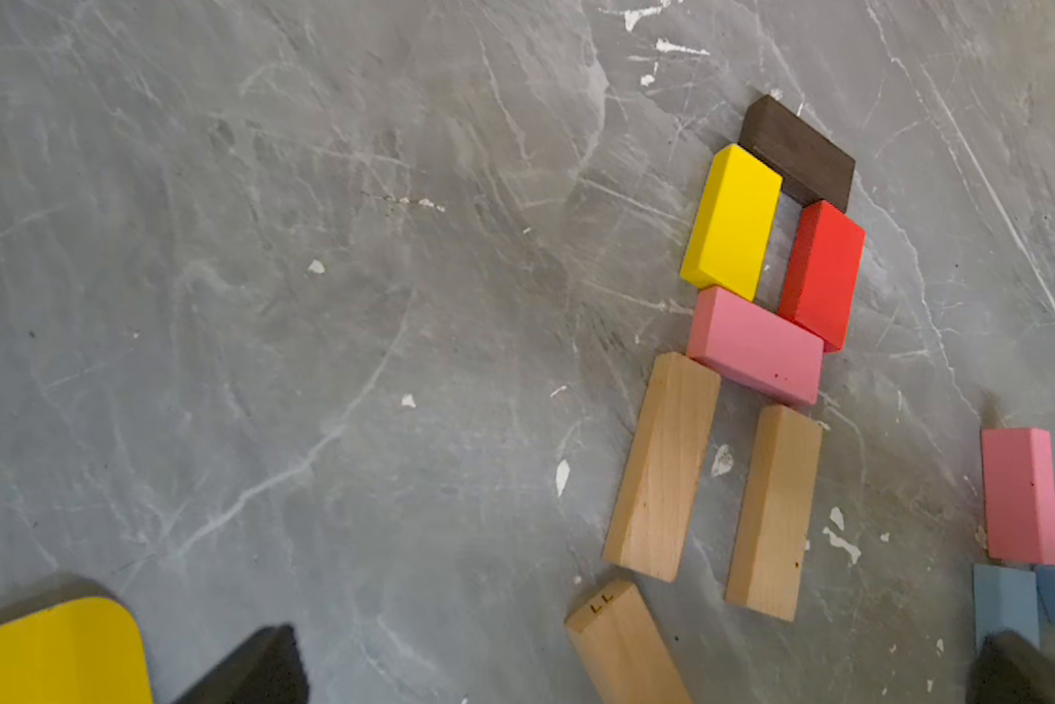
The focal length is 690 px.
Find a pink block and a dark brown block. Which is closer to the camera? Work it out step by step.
Pink block: at (755, 344), depth ≈ 28.6 cm
Dark brown block: at (795, 150), depth ≈ 32.3 cm
Comparison: 28.6 < 32.3
Closer: pink block
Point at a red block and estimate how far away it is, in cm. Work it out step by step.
Position in the image: (823, 272)
Edge pixels: (811, 330), (834, 208)
Size in pixels = √((834 − 811)² + (330 − 208)²) = 124 px
Real size ≈ 5.8 cm
Depth = focal length × real size / size in pixels = 690 × 5.8 / 124 = 32.3 cm
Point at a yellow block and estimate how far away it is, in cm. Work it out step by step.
Position in the image: (732, 219)
Edge pixels: (717, 286), (752, 155)
Size in pixels = √((752 − 717)² + (286 − 155)²) = 136 px
Real size ≈ 6.0 cm
Depth = focal length × real size / size in pixels = 690 × 6.0 / 136 = 30.4 cm
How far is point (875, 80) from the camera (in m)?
0.386
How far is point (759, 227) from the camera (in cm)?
30.0
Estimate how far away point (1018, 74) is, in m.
0.464
